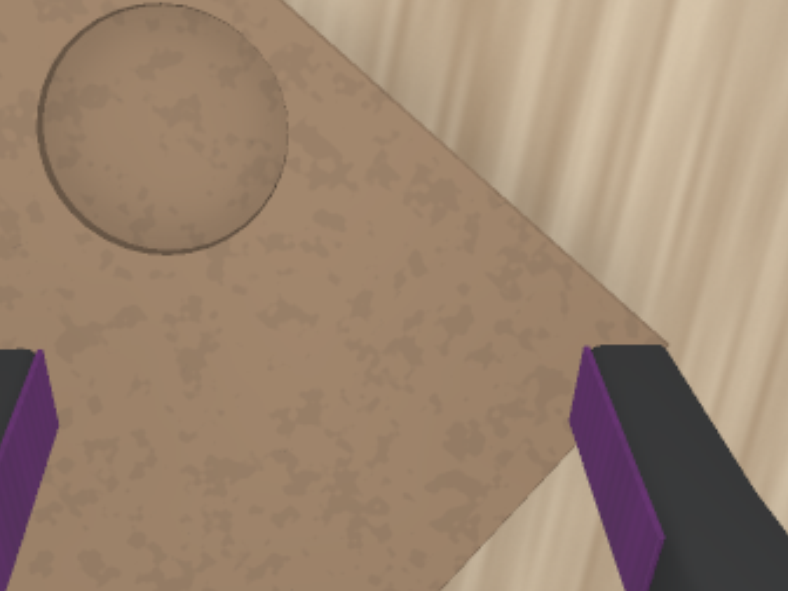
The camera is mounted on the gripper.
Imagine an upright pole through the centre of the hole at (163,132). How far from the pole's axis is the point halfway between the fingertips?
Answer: 3.6cm
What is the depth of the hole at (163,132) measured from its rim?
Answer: 0.4cm
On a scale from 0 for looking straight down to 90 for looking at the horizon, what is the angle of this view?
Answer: 15 degrees
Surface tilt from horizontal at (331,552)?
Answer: 0 degrees
